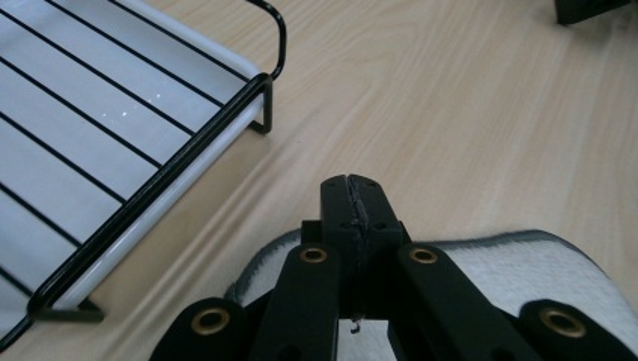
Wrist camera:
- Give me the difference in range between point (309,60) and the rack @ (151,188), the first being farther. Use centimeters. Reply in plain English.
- From the viewpoint, point (309,60) is farther than the rack @ (151,188) by approximately 9 centimeters.
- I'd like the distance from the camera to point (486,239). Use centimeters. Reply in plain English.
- The image puts point (486,239) at a depth of 16 centimeters.
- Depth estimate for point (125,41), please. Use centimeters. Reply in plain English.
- The distance from the camera to point (125,41) is 18 centimeters.
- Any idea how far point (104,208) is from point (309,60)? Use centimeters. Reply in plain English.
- As the crow flies, point (104,208) to point (309,60) is 14 centimeters.
